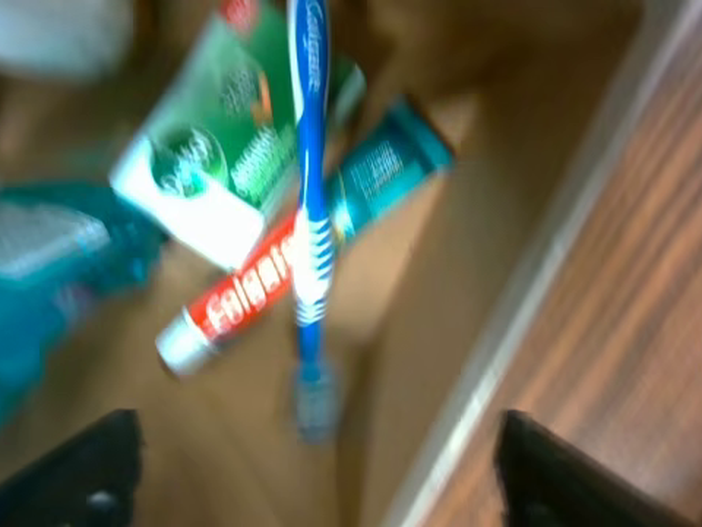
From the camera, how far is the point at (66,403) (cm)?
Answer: Close to 22.1cm.
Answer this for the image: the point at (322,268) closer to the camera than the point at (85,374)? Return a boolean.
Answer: True
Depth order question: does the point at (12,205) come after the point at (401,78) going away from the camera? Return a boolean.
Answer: False
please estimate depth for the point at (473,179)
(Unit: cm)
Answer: Maybe 17.5cm.
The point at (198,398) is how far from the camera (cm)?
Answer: 22.5cm, roughly.
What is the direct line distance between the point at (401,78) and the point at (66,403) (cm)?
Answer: ~21.4cm
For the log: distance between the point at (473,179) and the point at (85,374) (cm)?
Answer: 19.4cm
